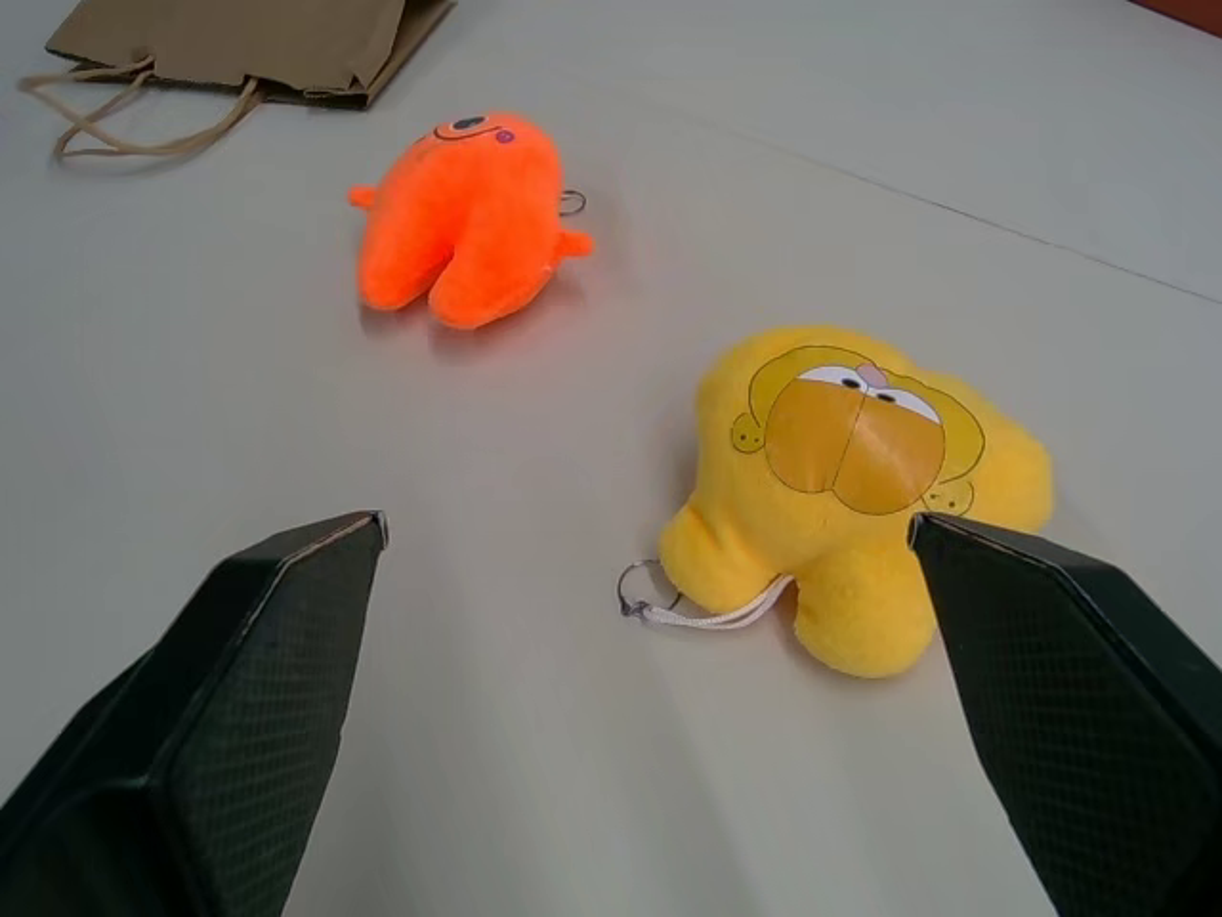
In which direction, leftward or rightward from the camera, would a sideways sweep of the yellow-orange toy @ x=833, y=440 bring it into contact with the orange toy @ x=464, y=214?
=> Leftward
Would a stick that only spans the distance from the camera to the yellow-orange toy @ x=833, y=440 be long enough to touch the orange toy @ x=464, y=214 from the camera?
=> No
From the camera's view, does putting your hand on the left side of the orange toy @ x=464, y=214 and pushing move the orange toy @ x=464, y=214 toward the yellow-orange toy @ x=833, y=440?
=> Yes
